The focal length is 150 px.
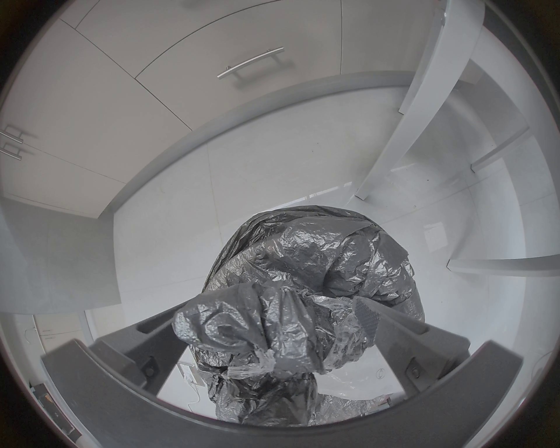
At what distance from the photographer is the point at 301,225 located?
0.415 feet

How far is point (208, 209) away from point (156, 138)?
0.901ft

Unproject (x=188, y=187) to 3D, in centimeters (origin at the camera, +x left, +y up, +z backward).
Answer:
(32.0, 13.0, -47.3)

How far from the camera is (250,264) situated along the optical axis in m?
0.129

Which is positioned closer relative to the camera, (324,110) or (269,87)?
(269,87)

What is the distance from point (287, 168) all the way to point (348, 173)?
0.539 ft

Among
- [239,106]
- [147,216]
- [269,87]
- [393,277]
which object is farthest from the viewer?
[147,216]

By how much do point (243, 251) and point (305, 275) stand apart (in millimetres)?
59

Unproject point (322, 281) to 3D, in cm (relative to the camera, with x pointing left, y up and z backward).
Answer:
(-3.6, -4.8, -11.9)

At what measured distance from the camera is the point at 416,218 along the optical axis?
31.0 cm

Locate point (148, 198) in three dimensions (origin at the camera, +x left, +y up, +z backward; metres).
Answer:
(0.570, 0.111, -0.522)

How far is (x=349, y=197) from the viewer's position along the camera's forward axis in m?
0.358

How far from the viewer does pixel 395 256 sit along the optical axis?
105mm

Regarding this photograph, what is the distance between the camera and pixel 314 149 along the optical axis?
1.287 ft

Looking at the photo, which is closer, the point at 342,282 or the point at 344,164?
the point at 342,282

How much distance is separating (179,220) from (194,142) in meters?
0.290

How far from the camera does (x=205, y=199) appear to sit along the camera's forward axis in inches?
17.64

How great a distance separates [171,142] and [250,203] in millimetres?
321

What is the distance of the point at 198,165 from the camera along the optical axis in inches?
18.71

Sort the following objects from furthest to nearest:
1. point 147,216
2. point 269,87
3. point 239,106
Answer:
point 147,216 > point 239,106 > point 269,87

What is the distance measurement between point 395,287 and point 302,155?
38.9 centimetres

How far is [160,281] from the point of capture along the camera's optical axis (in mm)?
452
